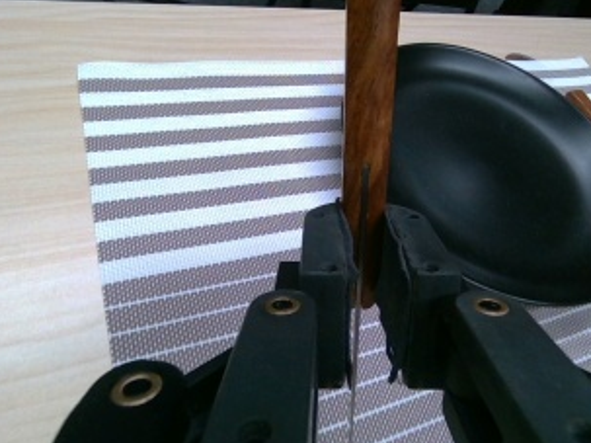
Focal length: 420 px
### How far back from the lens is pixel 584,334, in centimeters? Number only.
23.3

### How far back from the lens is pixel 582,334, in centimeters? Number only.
23.2

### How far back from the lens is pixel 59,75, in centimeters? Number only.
26.3

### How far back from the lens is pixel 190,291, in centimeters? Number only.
20.6

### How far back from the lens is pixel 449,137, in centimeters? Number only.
28.9

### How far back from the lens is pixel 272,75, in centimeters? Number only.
30.0

